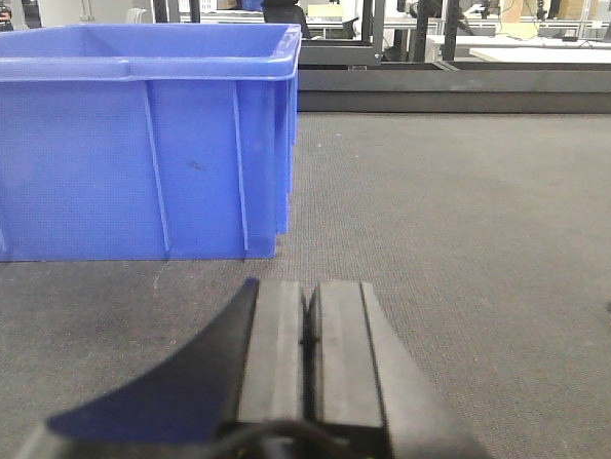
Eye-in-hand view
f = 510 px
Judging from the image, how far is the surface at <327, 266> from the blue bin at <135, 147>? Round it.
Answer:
18 centimetres
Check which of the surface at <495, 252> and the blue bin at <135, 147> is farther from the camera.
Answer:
The surface at <495, 252>
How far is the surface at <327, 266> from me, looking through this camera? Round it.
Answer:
43 centimetres
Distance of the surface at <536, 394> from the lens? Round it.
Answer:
31 centimetres
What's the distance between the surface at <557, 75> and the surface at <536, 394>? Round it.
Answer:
80 centimetres
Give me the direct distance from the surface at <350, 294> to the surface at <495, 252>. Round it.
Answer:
39 centimetres
